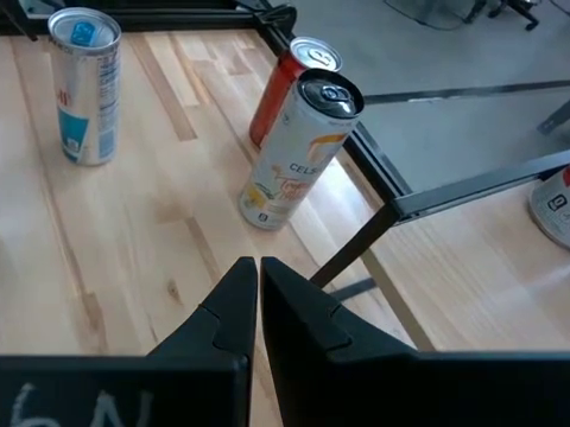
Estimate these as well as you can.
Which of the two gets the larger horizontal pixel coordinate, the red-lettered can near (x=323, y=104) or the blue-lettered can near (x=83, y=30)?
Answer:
the red-lettered can
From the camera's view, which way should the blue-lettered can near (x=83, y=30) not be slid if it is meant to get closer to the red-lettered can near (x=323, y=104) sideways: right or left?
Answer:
left
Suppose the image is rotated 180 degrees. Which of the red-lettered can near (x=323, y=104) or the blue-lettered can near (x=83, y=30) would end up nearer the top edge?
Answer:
the red-lettered can
